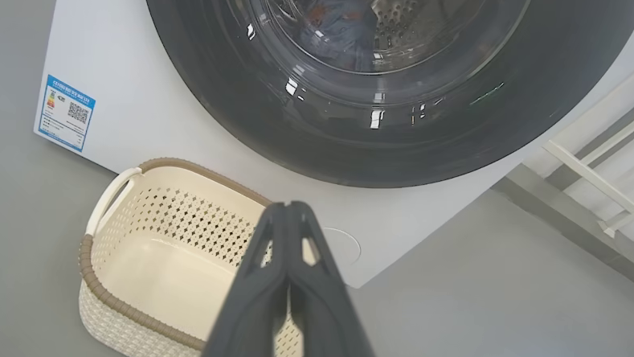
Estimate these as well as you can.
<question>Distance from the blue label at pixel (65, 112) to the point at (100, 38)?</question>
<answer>139 mm</answer>
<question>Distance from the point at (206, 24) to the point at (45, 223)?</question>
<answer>339 mm</answer>
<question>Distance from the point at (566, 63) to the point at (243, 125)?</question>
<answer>341 mm</answer>
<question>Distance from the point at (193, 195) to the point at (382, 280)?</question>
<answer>430 mm</answer>
